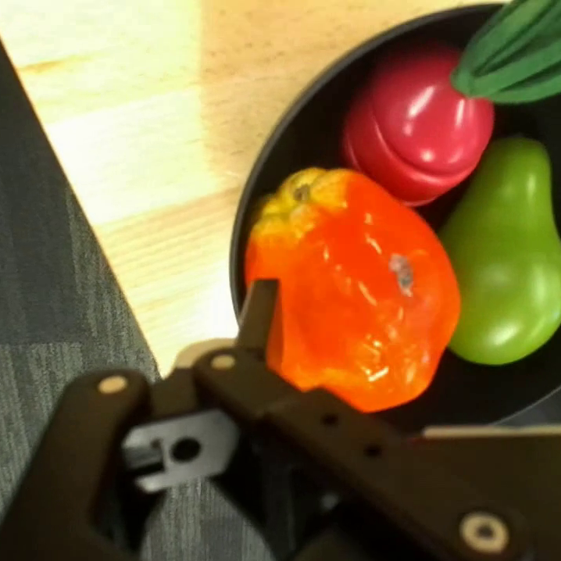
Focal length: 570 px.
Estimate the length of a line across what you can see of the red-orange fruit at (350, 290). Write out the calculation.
True span ≈ 7.6 cm
Endpoints: (247, 244), (451, 335)
Span in the image = √((451 − 247)² + (335 − 244)²) = 223 px
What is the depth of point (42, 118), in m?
0.217
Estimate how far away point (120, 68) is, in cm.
21.6
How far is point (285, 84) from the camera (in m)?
0.230
